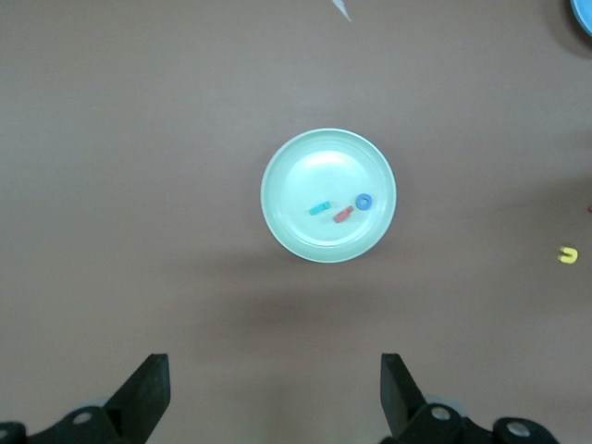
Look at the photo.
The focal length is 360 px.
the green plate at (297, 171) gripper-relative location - Right 0.7 cm, up 11.1 cm, forward 38.8 cm
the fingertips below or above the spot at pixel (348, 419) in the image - Above
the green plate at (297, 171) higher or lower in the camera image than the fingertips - Higher
